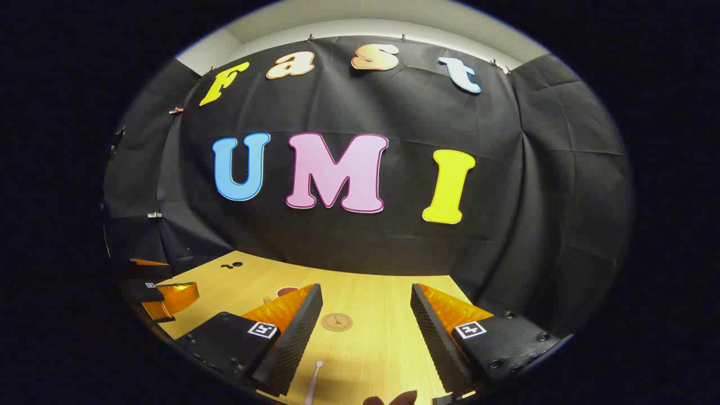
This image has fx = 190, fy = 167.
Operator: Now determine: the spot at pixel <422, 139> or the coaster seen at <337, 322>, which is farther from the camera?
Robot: The farther one is the spot at pixel <422, 139>.
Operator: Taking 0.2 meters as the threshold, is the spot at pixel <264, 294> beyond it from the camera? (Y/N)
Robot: Y.
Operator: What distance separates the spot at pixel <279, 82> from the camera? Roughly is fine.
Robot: The spot at pixel <279, 82> sits about 53 centimeters away.
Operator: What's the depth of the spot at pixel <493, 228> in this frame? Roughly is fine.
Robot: 64 centimeters.
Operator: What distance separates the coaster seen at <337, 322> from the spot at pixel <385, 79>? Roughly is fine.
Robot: About 95 centimeters.
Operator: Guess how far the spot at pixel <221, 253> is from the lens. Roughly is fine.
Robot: I'd estimate 76 centimeters.
